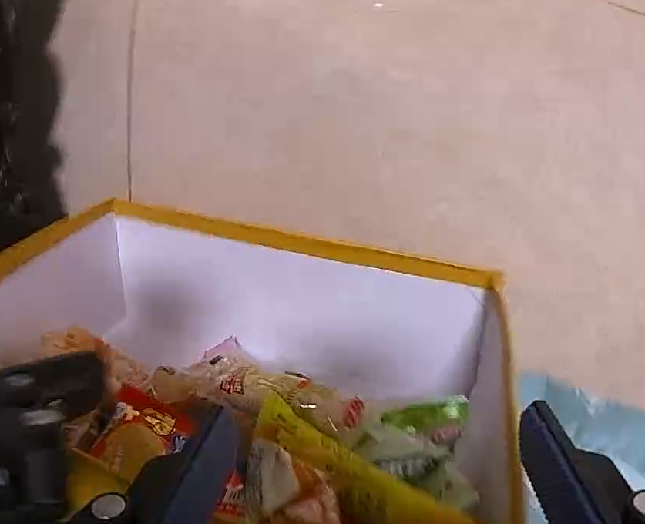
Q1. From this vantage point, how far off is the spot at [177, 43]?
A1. About 349mm from the camera.

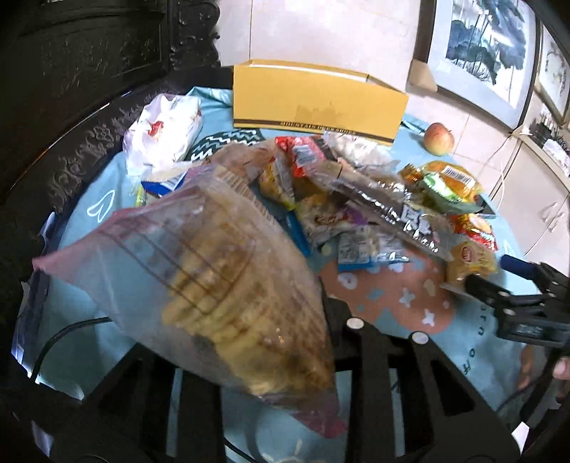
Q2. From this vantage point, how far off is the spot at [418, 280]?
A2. About 186mm from the camera.

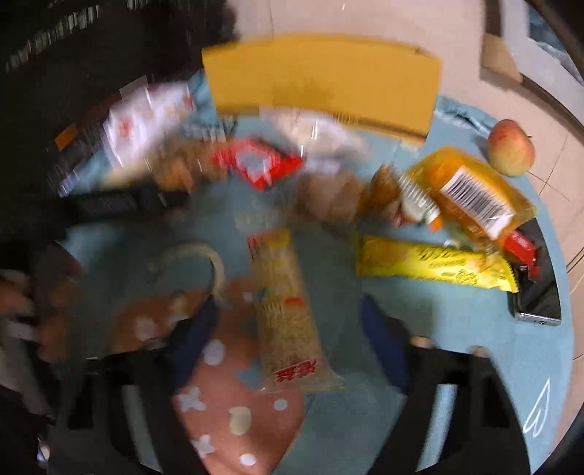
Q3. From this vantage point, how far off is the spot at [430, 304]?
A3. About 121mm from the camera.

